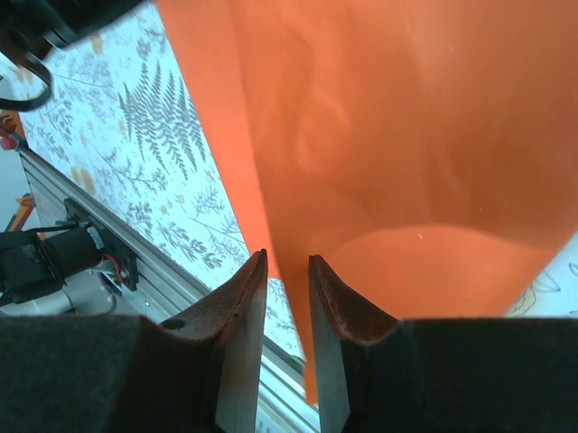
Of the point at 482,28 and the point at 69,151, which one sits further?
the point at 69,151

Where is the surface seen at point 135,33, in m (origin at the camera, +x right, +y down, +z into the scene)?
(-0.132, -0.153, 0.297)

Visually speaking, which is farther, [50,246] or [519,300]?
[50,246]

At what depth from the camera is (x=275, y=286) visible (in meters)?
0.292

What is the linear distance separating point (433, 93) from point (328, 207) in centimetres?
8.0

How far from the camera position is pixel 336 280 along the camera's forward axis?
10.9 centimetres

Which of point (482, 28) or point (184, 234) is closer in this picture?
point (482, 28)

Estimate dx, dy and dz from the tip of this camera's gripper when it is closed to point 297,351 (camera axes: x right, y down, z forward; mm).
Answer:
(8, 98, 156)

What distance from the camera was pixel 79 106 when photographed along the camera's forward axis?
42.1 cm

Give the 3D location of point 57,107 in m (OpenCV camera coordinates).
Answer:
(-0.312, -0.144, 0.470)

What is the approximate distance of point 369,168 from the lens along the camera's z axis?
186 millimetres

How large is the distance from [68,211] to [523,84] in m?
0.630

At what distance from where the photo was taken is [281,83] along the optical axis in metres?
0.194

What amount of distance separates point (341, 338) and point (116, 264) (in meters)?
0.506

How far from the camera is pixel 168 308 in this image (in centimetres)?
46.2

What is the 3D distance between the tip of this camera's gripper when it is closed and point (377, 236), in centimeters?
6.9

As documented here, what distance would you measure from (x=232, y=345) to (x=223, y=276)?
27.8cm

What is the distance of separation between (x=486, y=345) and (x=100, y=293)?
2.265 feet

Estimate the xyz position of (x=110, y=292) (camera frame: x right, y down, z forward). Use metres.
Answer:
(-0.299, 0.129, 0.586)

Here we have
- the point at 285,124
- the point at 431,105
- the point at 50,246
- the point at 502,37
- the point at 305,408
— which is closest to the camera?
the point at 502,37

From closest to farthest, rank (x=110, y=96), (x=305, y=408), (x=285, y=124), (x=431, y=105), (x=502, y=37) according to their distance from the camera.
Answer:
(x=502, y=37) < (x=431, y=105) < (x=285, y=124) < (x=305, y=408) < (x=110, y=96)

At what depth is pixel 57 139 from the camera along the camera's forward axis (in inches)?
20.07

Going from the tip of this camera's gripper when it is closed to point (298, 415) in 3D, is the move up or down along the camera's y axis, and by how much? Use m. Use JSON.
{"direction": "down", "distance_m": 0.176}

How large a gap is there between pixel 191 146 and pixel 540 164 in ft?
0.806

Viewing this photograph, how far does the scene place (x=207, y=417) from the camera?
62mm

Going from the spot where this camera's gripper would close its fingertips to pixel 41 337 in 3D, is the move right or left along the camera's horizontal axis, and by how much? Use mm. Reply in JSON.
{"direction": "left", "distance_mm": 22}

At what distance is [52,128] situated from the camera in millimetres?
509
